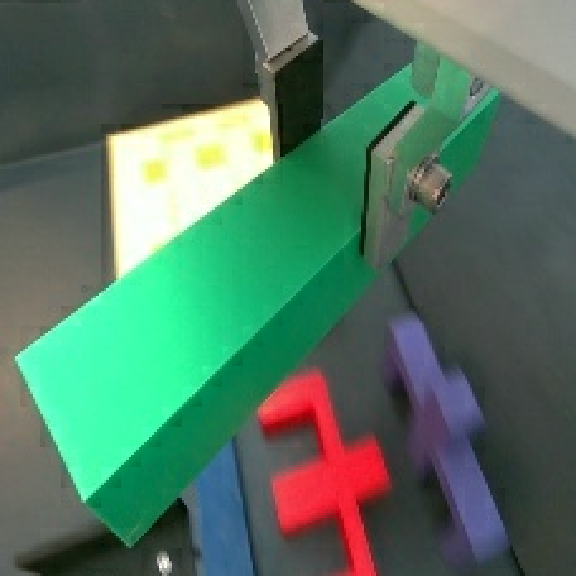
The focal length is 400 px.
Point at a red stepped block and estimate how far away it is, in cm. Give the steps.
Pixel: (327, 488)
Opposite edges: (275, 503), (387, 481)
Size in the image = sqrt((387 - 275)**2 + (503 - 481)**2) = 114 px
Physical size ~ 9.9 cm
Depth = focal length * physical size / size in the image = 400 * 9.9 / 114 = 34.7 cm
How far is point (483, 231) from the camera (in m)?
0.41
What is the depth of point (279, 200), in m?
0.14
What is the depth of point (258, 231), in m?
0.14
